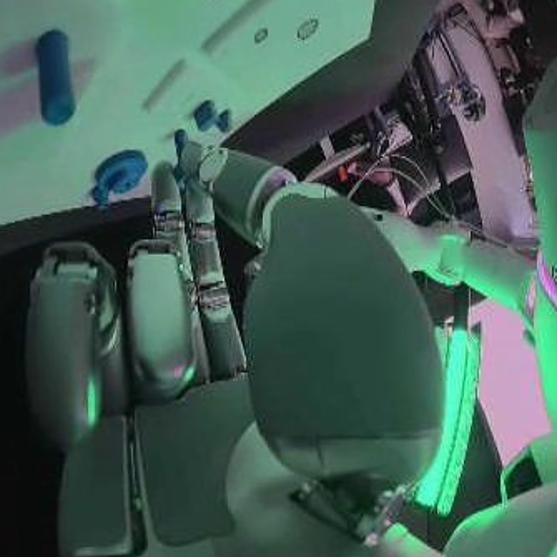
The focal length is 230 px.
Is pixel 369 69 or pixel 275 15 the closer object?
pixel 275 15

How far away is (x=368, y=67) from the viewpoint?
11.83 inches

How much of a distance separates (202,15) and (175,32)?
0.066ft

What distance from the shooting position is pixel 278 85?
9.26 inches

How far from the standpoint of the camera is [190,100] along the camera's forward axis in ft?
0.56

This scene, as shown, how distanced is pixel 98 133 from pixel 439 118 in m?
0.78

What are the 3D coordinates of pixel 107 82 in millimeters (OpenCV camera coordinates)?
(-115, -106, 97)

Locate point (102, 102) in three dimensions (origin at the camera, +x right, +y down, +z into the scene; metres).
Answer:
(-0.128, -0.102, 0.108)

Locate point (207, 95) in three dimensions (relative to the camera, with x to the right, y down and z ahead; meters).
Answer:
(-0.067, -0.143, 0.179)

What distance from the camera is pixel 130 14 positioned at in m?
0.07

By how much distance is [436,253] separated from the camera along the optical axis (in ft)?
1.44

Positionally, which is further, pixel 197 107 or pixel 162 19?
pixel 197 107

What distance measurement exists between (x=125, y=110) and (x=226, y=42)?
0.314ft

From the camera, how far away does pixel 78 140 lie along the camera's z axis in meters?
0.12

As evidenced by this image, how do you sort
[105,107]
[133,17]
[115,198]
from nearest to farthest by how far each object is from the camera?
[133,17], [105,107], [115,198]

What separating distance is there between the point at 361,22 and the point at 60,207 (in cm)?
39.0

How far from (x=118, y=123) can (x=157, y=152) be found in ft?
0.26

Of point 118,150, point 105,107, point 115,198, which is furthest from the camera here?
point 115,198

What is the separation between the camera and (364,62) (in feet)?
0.91

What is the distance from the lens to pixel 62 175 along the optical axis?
0.445 feet

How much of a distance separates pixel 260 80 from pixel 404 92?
0.55 meters

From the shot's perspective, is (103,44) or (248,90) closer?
(103,44)

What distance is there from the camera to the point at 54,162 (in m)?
0.12
